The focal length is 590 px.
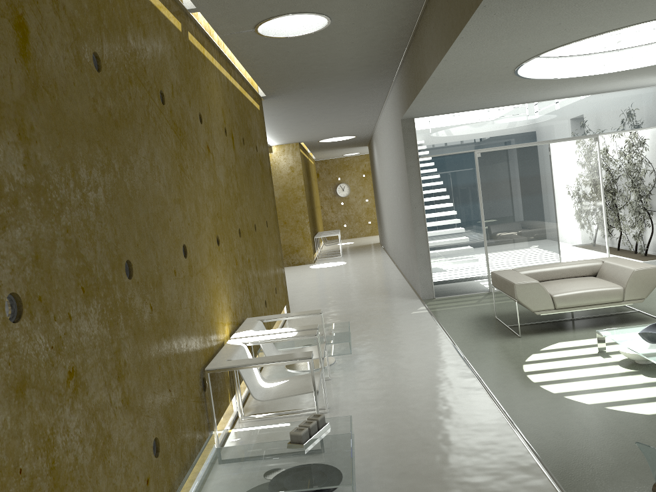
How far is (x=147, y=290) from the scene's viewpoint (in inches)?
122

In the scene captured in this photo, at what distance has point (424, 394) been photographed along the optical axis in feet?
15.8

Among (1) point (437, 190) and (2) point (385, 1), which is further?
(1) point (437, 190)

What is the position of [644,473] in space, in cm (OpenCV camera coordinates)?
(170, 122, 318)

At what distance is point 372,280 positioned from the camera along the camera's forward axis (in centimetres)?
1164

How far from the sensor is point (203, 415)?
3.85m

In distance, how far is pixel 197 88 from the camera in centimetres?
483

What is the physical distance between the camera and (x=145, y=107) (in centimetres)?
344

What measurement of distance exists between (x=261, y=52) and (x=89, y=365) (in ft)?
15.3

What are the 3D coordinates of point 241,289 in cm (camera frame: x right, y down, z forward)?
(-82, 41, 559)

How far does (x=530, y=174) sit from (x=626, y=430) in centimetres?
554

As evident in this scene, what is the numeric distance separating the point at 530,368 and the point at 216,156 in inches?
130

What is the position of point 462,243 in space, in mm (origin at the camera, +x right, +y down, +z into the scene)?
(1999, -40, 8823)

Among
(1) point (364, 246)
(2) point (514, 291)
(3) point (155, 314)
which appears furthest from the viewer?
(1) point (364, 246)

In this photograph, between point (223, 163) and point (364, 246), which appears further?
point (364, 246)

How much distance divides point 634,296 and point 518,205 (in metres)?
2.89

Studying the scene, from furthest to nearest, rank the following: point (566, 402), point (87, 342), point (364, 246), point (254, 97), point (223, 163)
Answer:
point (364, 246), point (254, 97), point (223, 163), point (566, 402), point (87, 342)

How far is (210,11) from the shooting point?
15.7 feet

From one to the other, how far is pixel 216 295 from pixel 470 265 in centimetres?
520

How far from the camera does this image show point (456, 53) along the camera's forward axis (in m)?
4.78

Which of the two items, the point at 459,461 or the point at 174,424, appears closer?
the point at 174,424

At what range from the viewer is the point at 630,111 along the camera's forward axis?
8592mm

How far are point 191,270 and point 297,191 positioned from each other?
1211 centimetres
